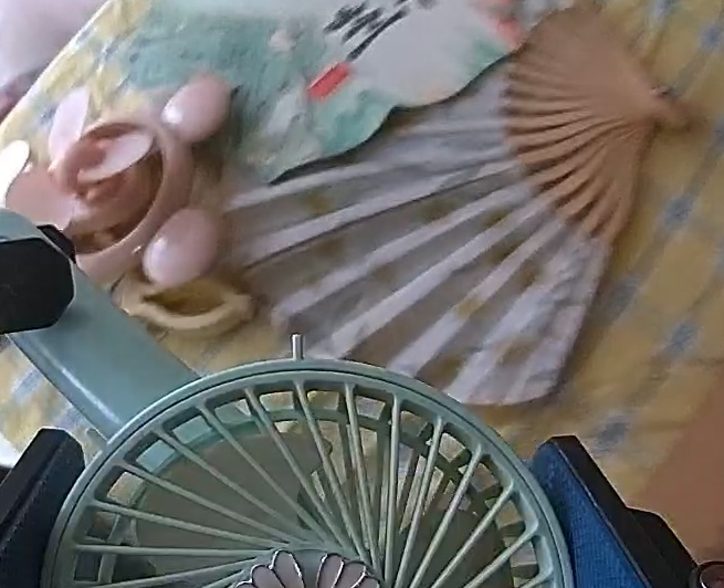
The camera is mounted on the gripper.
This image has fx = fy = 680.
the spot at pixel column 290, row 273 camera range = 0.27 meters.
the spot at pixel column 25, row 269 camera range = 0.12 meters.
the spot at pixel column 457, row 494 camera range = 0.10 meters.
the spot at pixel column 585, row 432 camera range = 0.24 meters.
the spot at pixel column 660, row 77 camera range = 0.28 meters.
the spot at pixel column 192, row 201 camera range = 0.29 meters.
